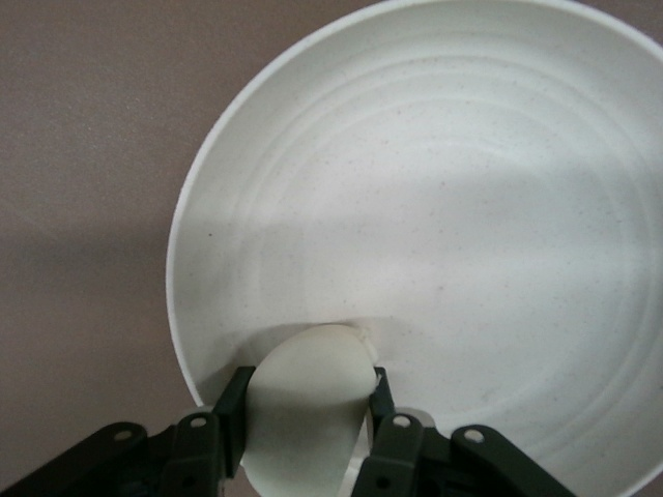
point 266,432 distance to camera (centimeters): 13
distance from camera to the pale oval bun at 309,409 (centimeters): 13
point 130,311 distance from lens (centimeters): 17
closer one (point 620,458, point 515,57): point 515,57
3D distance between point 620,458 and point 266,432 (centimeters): 14
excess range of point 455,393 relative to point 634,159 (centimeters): 3
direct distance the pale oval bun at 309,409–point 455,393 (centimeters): 7
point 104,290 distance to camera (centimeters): 17
